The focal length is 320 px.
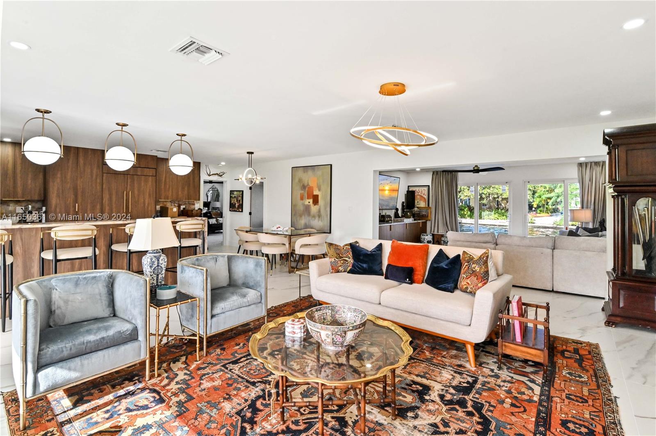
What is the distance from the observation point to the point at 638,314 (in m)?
3.56

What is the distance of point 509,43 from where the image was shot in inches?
87.4

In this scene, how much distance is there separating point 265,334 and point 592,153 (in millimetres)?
4866

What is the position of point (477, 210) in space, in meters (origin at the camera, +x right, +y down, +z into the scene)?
(4.40, -0.22, 9.52)

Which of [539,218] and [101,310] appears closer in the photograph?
[101,310]

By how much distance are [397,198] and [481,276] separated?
6.74 metres

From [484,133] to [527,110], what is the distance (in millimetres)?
1161

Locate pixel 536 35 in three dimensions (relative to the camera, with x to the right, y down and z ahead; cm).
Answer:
(137, -120, 213)

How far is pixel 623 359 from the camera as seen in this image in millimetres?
2898

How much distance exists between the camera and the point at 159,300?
2764 millimetres

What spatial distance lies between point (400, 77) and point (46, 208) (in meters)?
6.86

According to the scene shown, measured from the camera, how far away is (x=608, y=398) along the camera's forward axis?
7.51 feet

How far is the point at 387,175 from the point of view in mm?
9242

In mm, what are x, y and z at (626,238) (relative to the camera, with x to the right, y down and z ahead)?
(3398, 229, 3684)

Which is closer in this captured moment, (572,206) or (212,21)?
(212,21)

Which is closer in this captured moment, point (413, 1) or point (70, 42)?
point (413, 1)

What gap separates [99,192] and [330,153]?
4.88m

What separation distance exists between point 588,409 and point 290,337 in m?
2.06

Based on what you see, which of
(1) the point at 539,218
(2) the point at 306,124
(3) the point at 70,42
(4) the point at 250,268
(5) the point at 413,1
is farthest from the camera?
(1) the point at 539,218

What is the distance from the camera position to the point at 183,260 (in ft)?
10.8

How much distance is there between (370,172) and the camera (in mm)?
6746

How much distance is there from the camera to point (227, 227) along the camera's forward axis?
1055cm

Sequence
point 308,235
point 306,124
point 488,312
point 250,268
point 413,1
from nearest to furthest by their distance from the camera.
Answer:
point 413,1 < point 488,312 < point 250,268 < point 306,124 < point 308,235
